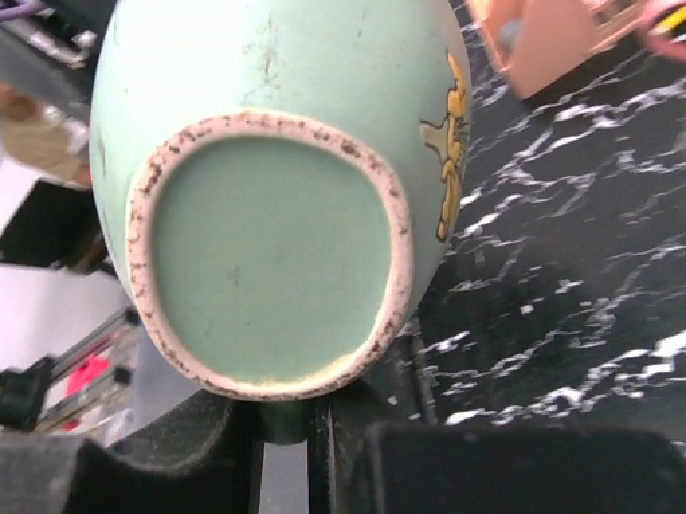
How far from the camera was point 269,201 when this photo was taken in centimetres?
7.5

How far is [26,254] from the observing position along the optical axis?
1.442 meters

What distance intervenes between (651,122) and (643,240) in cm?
9.9

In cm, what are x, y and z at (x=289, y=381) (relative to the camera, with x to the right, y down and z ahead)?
(-0.9, 2.1, 8.7)

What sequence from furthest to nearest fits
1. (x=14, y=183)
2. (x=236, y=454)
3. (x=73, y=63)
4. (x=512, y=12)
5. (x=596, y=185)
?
(x=14, y=183)
(x=512, y=12)
(x=596, y=185)
(x=73, y=63)
(x=236, y=454)

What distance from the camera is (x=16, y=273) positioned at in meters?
2.296

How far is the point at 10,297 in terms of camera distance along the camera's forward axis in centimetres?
224.9

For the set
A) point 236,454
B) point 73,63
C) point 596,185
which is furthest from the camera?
point 596,185

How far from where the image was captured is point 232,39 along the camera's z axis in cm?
7.5

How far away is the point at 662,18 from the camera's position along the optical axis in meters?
0.429

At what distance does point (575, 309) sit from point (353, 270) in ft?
1.134

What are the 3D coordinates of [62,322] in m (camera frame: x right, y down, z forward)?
(-1.289, 0.301, 2.346)

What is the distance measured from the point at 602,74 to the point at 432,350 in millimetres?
271

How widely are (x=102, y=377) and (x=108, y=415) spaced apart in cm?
7.7

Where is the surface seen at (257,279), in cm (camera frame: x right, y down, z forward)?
(-1.3, 0.3, 7.9)

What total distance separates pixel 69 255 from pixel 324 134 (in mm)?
1649

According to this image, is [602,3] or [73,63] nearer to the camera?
[73,63]

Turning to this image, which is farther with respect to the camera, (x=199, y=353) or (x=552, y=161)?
(x=552, y=161)

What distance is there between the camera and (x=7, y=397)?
3.073 ft

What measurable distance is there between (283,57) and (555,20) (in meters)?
0.438

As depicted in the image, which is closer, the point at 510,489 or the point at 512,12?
the point at 510,489

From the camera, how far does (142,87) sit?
0.077 meters

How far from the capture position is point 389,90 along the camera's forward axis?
3.08 inches
